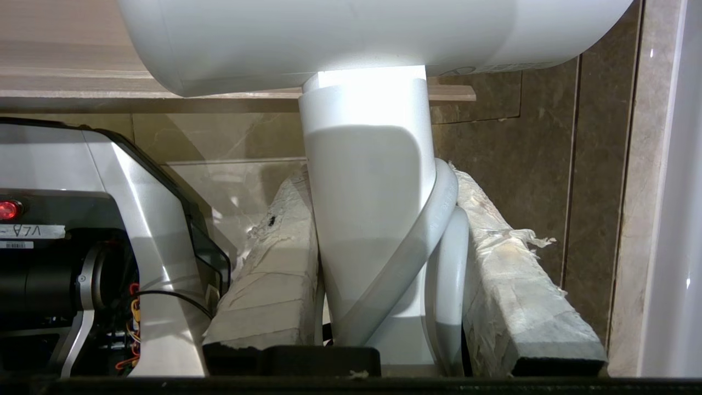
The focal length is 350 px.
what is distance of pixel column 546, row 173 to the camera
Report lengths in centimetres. Around 41.7 centimetres.
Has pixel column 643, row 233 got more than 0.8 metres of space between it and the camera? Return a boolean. False
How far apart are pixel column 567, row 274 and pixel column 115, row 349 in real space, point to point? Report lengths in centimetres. approx 67.3 centimetres
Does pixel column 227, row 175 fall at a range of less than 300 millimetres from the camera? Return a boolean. False
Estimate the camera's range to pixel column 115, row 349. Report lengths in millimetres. The depth is 572 millimetres.
